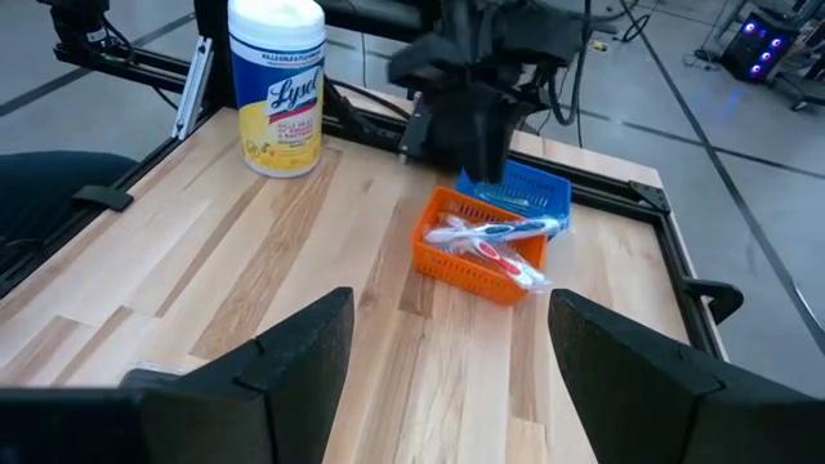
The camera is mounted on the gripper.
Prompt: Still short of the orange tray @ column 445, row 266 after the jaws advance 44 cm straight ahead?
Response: Nope

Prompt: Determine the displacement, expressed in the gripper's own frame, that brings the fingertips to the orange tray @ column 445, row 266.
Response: 2.5 cm to the right, 14.7 cm down, 33.9 cm forward

